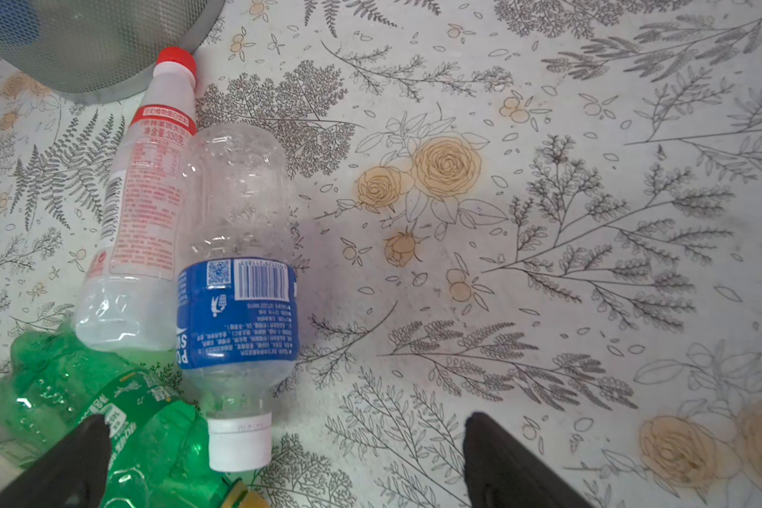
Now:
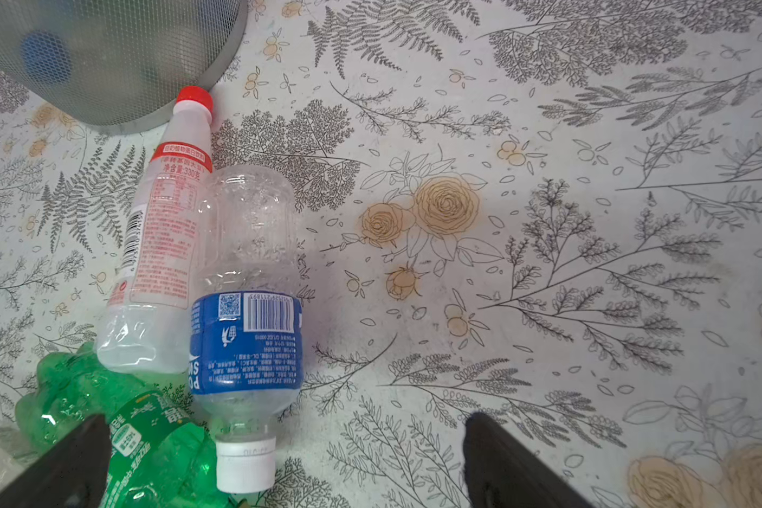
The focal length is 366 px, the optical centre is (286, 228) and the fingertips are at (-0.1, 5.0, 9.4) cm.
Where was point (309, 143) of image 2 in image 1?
[300, 106]
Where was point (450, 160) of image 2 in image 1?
[450, 119]
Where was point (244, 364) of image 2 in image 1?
[236, 334]
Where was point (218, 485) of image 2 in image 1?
[210, 464]
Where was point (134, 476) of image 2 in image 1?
[119, 459]
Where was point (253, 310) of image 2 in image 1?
[245, 277]
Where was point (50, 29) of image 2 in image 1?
out of view
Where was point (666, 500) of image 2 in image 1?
[679, 460]
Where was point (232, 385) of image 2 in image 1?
[223, 358]
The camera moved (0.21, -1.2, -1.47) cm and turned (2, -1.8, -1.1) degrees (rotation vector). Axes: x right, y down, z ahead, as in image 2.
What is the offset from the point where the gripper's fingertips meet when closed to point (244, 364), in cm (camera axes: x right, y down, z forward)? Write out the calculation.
In image 1: (236, 334)
Lens distortion: small, but non-square pixels can throw off triangulation
Depth by eye ≈ 17.7 cm
Right of the camera ≈ -2.0 cm
Down from the camera ≈ 6.1 cm
From the fingertips = (right, down, depth) - fingertips = (-2.0, 6.1, 17.7) - (-0.1, 5.0, 9.4) = (-1.9, 1.1, 8.3) cm
Between the fingers? no
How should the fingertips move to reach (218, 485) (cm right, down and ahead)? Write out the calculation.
In image 1: (210, 464)
Lens distortion: small
With the camera's turn undone = (210, 464) rotated by (-2, 1.8, 1.1) degrees = (216, 480)
Disparity in y = 480 - 485 = -5 px, too small to triangulate
Depth by eye ≈ 18.2 cm
Right of the camera ≈ -3.4 cm
Down from the camera ≈ 12.0 cm
From the fingertips = (right, down, depth) - fingertips = (-3.4, 12.0, 18.2) - (-0.1, 5.0, 9.4) = (-3.3, 7.0, 8.8) cm
Between the fingers? no
